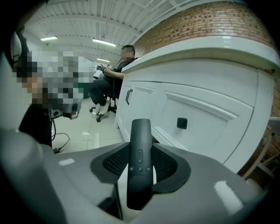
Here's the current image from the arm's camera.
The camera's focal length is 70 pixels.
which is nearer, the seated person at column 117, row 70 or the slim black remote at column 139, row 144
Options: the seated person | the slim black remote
the slim black remote

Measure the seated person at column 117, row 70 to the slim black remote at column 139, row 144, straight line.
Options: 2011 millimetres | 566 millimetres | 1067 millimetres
1067 millimetres

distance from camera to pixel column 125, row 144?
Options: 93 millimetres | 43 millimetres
93 millimetres

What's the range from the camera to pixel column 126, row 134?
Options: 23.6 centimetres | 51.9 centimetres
51.9 centimetres

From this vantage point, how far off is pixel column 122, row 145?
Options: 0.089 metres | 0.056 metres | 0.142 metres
0.089 metres

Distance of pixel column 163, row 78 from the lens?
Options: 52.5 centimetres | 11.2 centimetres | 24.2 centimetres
24.2 centimetres

